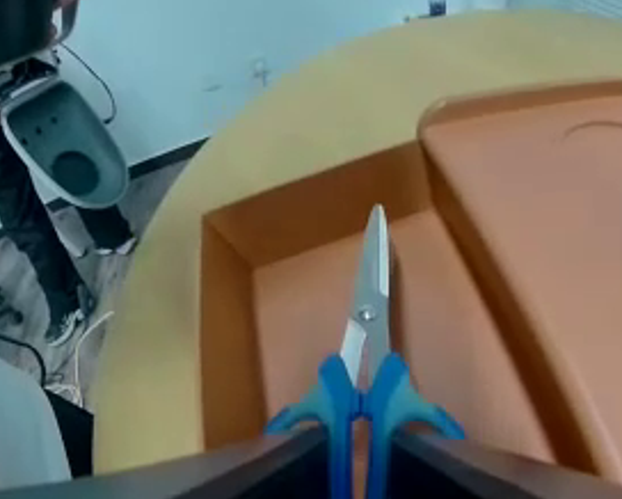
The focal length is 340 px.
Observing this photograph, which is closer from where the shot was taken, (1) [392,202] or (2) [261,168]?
(1) [392,202]

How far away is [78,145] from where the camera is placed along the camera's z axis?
1182 mm

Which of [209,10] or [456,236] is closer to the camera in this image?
[456,236]

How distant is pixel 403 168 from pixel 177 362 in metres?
0.17

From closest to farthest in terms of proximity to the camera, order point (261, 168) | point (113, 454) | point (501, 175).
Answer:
point (501, 175)
point (113, 454)
point (261, 168)

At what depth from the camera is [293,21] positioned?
148.8cm

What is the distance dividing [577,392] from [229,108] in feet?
6.48

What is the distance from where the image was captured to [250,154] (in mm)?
331

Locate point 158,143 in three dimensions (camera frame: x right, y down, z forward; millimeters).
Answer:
(-881, -607, 1930)

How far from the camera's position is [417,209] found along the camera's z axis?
0.21 meters

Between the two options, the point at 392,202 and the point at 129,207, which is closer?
the point at 392,202

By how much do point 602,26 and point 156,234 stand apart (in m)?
0.72

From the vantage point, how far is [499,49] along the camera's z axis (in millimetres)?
379

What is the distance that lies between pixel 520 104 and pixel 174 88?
6.260 feet

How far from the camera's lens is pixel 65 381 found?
1293 mm

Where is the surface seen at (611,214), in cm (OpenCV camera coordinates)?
(12.6, -1.7, 11.3)

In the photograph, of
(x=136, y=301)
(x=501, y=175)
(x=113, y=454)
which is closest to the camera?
(x=501, y=175)

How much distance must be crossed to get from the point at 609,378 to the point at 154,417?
217 mm

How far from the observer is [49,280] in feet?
4.40

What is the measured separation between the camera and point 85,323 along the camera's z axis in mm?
1449

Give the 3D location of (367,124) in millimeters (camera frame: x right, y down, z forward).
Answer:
(50, -118, 315)

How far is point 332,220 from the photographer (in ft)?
0.68

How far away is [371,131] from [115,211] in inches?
65.53
